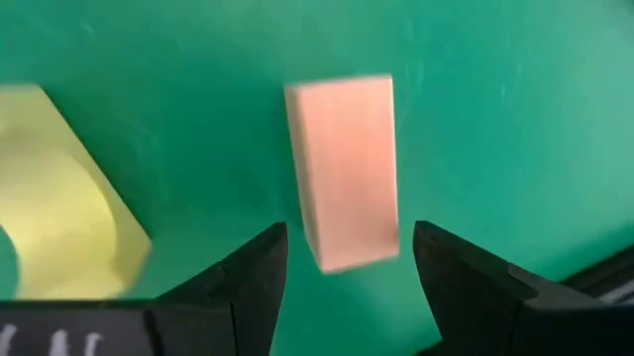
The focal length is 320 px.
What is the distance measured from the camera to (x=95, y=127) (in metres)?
0.09

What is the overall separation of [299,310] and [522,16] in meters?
0.14

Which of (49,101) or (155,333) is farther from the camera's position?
(49,101)

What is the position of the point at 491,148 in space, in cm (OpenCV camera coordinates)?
(7.1, -1.3, 13.0)

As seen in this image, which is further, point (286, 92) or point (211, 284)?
point (286, 92)

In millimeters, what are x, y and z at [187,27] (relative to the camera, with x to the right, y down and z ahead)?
(-38, -44, 91)

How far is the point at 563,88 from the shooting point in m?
0.13

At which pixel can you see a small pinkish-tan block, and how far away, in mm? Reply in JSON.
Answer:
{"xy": [345, 169], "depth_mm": 85}

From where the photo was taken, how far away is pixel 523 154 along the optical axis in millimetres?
136

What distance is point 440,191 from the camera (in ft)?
0.43

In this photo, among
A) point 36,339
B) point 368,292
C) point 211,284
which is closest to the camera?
point 36,339

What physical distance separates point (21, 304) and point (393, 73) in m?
0.11

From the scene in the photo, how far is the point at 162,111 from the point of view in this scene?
9.5cm

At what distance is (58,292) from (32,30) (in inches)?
2.66

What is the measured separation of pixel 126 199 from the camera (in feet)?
0.33

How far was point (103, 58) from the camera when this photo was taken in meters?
0.09

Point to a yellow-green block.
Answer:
(59, 198)

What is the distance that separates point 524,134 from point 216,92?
0.12 meters

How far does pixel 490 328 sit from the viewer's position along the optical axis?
0.06 metres
